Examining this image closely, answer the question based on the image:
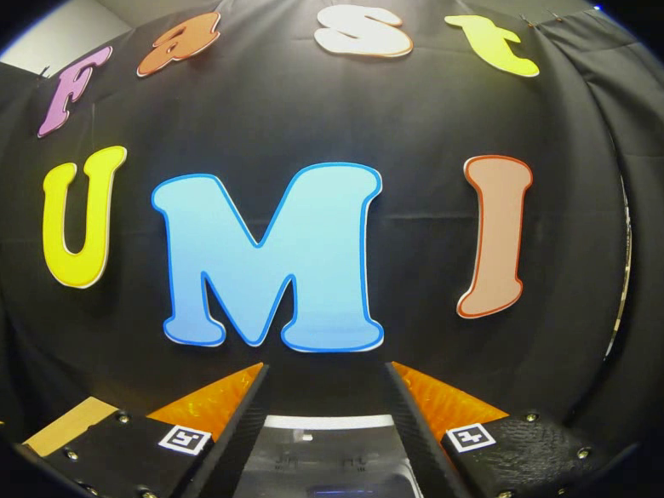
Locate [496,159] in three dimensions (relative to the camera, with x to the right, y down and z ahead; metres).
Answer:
(0.257, -0.159, 0.348)

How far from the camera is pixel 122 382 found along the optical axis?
394 mm

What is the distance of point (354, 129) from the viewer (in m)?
0.35

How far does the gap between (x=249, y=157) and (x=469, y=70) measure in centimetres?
43.6

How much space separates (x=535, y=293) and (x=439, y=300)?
0.21 metres

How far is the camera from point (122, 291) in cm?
36.2

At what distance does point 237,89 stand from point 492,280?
527 millimetres

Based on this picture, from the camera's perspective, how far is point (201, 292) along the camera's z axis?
0.35 m

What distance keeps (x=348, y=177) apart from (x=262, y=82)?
23.8 centimetres

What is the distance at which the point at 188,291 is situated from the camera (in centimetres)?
35.1

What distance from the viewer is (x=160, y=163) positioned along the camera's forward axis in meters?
0.34

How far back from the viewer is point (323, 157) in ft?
1.14

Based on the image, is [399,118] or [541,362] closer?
[399,118]

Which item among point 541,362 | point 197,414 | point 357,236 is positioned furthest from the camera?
point 541,362

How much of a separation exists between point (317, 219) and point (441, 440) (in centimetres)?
30.2

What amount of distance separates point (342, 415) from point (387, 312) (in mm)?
239

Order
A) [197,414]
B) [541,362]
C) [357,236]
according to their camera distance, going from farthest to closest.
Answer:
1. [541,362]
2. [357,236]
3. [197,414]

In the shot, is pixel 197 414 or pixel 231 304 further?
pixel 231 304

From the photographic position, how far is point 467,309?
0.37 meters

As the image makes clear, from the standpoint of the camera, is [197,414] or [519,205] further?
[519,205]

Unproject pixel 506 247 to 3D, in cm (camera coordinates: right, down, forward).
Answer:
(27.2, -0.4, 36.4)

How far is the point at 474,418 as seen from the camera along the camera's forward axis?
0.249 ft

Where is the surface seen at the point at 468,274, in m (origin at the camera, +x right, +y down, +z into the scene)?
(0.203, 0.042, 0.367)
